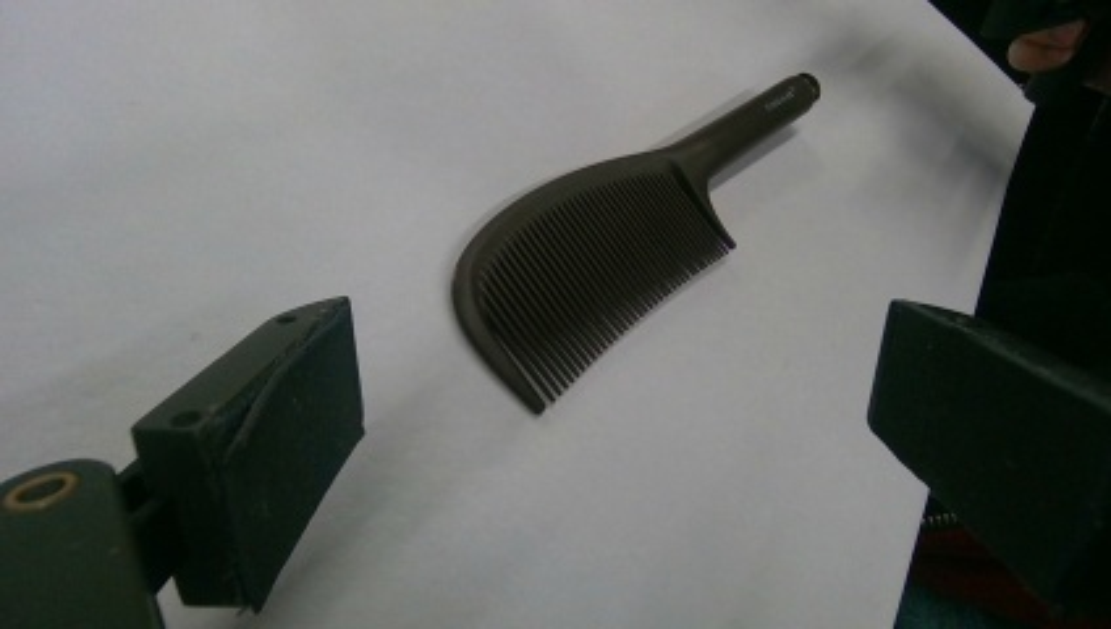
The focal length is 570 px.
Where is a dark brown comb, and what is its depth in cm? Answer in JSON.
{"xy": [572, 263], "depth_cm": 17.2}
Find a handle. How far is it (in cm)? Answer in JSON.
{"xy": [716, 145], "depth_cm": 21.9}
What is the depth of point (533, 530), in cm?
13.5
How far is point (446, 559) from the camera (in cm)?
12.4
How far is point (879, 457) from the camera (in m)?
0.199
